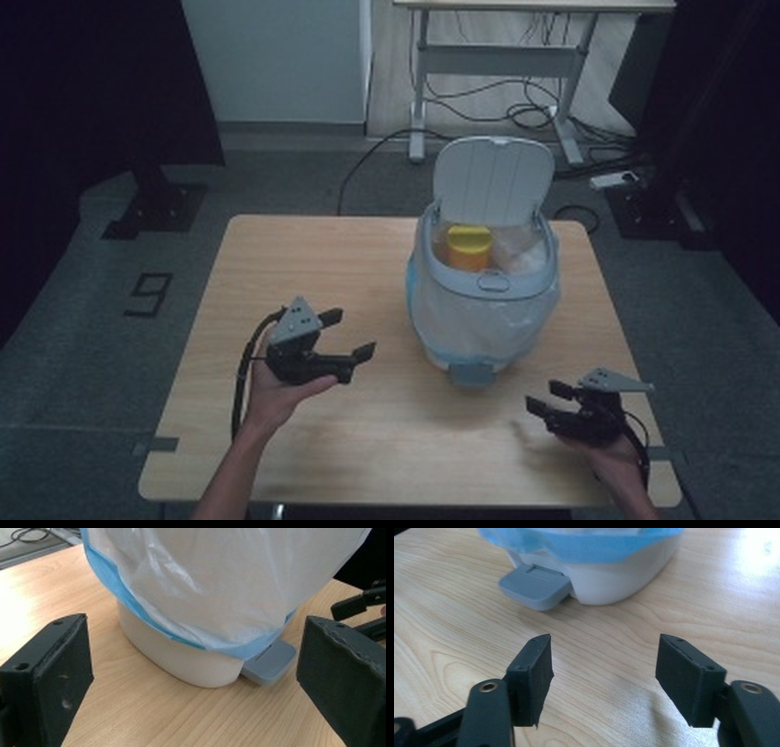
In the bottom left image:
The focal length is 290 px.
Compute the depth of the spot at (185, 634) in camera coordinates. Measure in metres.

Approximately 0.244 m.

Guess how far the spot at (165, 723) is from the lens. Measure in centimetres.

It's 27.4 cm away.

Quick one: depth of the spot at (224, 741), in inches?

It's about 10.6 in away.

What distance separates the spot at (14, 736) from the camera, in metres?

Roughly 0.070 m.

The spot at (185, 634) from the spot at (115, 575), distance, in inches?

Somewhere around 3.2 in.

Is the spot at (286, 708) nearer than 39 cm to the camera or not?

Yes.

